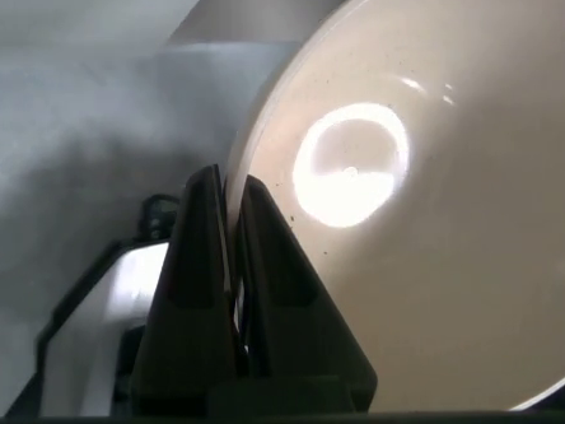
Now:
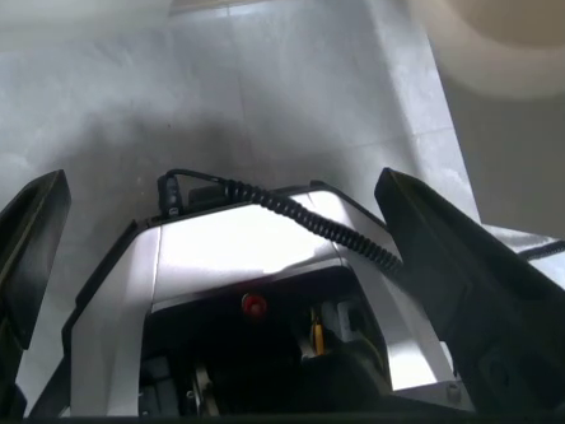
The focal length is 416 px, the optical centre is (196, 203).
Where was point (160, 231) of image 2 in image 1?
[143, 252]
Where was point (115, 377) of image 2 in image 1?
[87, 392]
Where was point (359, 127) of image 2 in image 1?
hidden
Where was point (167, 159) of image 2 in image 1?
[139, 181]
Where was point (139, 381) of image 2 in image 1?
[112, 393]
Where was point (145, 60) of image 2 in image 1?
[128, 84]
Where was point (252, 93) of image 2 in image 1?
[224, 125]
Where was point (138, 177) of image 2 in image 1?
[110, 195]
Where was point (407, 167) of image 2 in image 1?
hidden
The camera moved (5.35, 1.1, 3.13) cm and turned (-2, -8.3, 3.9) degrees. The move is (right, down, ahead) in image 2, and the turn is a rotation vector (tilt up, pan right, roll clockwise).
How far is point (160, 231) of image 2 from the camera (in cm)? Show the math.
In image 1: (143, 252)
Lens distortion: small
Corrected for the turn = (143, 252) rotated by (2, 8.3, -3.9) degrees = (207, 238)
Shift in x = 207 − 160 = 47 px
Pixels from centre = 207 − 196 = 11 px
Depth = (focal length × move right − pixels from centre × move ahead) ÷ shift = (416 × 5.35 − 11 × 3.13) ÷ 47 = (2225.6 − 34.43) ÷ 47 = 2191.17 ÷ 47 = 46.6 cm
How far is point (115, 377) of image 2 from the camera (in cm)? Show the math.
In image 1: (87, 392)
Lens distortion: small
Corrected for the turn = (87, 392) rotated by (2, 8.3, -3.9) degrees = (163, 375)
Shift in x = 163 − 115 = 48 px
Pixels from centre = 163 − 196 = -33 px
Depth = (focal length × move right − pixels from centre × move ahead) ÷ shift = (416 × 5.35 − (-33) × 3.13) ÷ 48 = (2225.6 − (-103.29)) ÷ 48 = 2328.89 ÷ 48 = 48.5 cm
